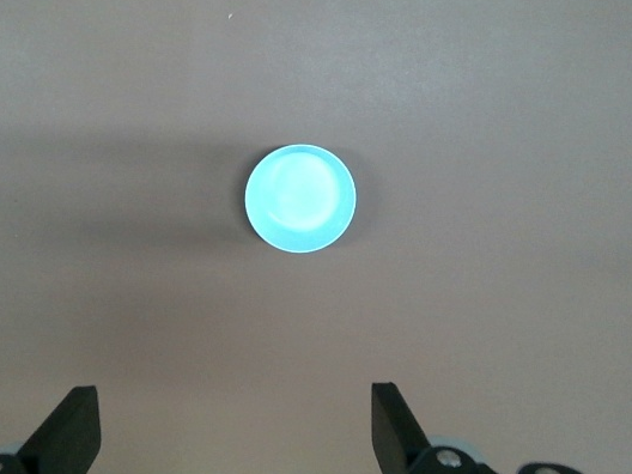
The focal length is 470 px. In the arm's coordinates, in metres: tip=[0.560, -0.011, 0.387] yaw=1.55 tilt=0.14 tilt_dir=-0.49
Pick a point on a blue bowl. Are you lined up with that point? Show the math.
Blue bowl: at (299, 192)
Where the gripper would land: (275, 193)
Offset right in the picture: about 0.028 m
Offset up in the picture: about 0.003 m
Picture right, in the arm's axes = (cos(yaw), sin(yaw)) = (cos(1.55), sin(1.55)) = (0.021, 1.000)
Picture up, in the arm's axes = (-sin(yaw), cos(yaw)) = (-1.000, 0.021)
Move = offset right * picture right + offset up * picture up = 0.028 * (0.021, 1.000) + 0.003 * (-1.000, 0.021) = (-0.002, 0.028) m
Target = tip + move = (0.560, -0.011) + (-0.002, 0.028) = (0.558, 0.017) m
Length of the move = sqrt((-0.002)^2 + 0.028^2) = 0.028 m
Lined up (within 0.02 m)? 0.028 >= 0.02, so no
